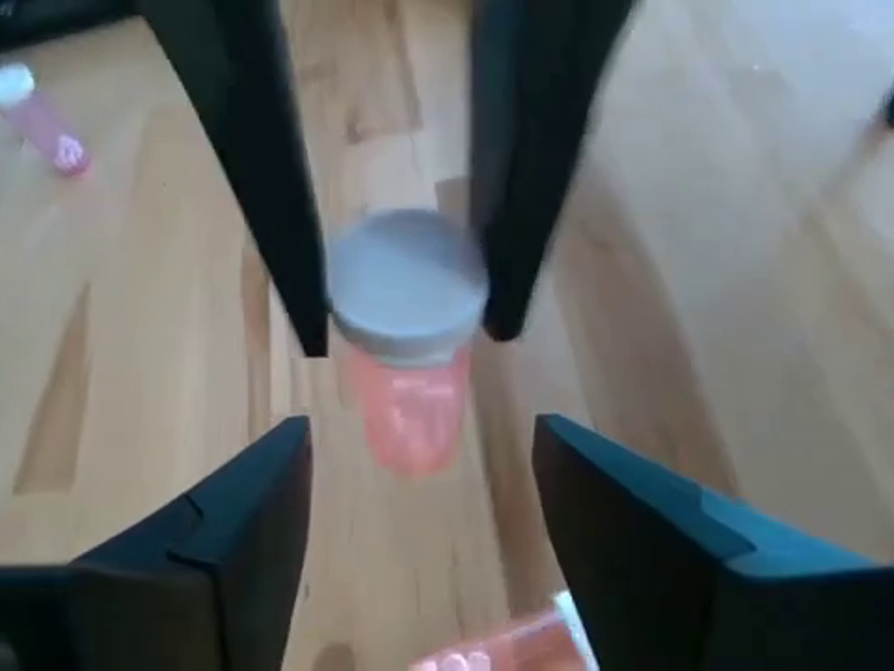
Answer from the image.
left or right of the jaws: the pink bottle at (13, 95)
Left
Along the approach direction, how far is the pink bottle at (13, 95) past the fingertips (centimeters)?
24.7 cm
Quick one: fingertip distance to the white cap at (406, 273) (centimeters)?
3.8 cm
